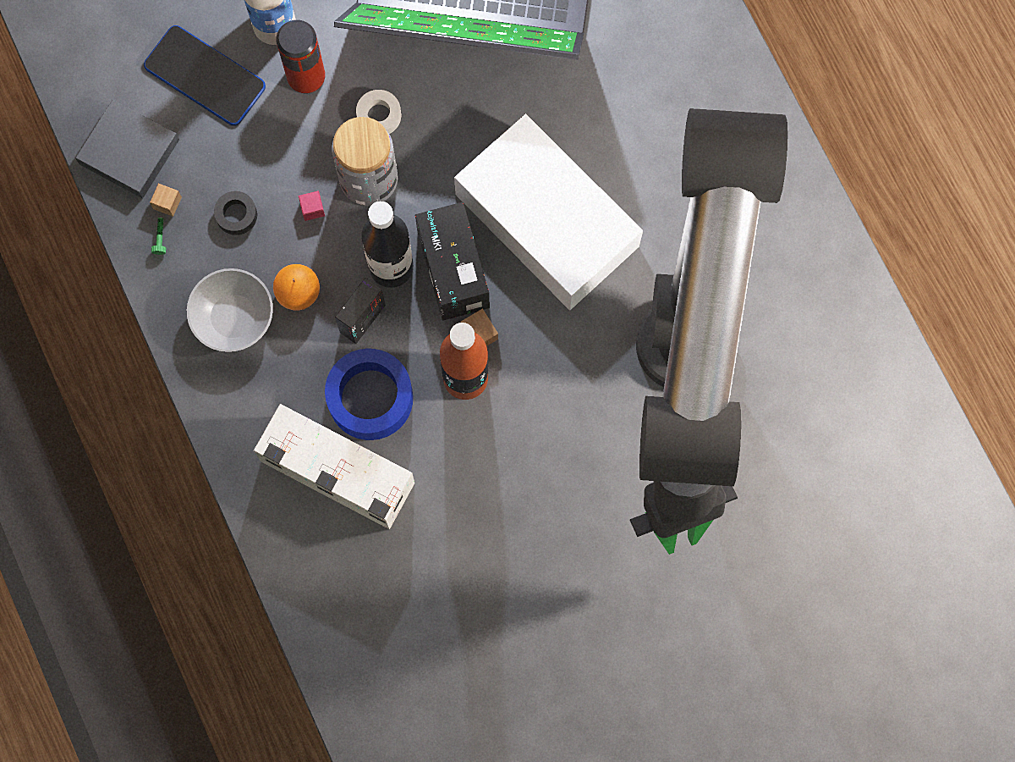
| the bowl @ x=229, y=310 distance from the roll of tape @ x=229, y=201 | 0.15m |
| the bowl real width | 0.11m |
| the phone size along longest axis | 0.16m |
